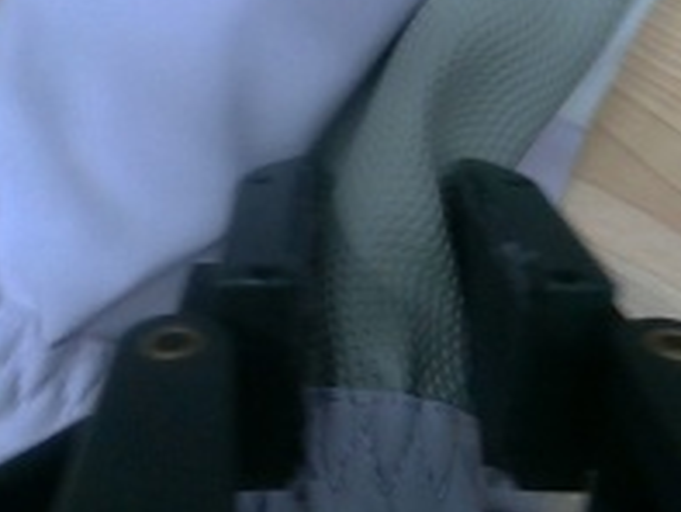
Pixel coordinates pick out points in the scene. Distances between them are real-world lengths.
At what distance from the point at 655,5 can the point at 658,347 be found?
0.098 meters

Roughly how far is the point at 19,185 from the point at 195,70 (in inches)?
0.90

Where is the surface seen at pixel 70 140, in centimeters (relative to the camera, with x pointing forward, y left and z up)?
(8.0, 2.9, 1.3)

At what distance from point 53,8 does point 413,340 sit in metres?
0.056

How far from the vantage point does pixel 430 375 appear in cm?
8.0

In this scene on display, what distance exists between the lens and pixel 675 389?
0.065 metres

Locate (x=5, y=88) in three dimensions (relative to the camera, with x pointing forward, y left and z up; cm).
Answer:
(8.2, 3.8, 1.9)

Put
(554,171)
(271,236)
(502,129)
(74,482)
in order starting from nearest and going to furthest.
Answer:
1. (74,482)
2. (271,236)
3. (502,129)
4. (554,171)

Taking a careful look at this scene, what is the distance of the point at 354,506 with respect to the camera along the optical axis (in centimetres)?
7.4

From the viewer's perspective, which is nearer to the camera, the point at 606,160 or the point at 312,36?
the point at 312,36

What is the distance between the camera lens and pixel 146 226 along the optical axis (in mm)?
80

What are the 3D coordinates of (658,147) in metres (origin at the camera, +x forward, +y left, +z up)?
(0.135, -0.056, 0.020)

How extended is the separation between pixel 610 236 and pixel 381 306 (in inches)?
2.52

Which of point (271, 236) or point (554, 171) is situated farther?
point (554, 171)

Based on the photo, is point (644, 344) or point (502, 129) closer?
point (644, 344)

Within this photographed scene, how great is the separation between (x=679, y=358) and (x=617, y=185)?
0.225 feet

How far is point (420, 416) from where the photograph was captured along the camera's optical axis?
0.078 metres

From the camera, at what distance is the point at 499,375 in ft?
0.249

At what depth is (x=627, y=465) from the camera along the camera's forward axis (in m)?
0.068

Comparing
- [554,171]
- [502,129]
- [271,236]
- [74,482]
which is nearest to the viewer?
[74,482]

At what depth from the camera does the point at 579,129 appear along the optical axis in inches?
5.12

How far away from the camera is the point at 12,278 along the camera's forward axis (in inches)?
3.09

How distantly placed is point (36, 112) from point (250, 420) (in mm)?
41
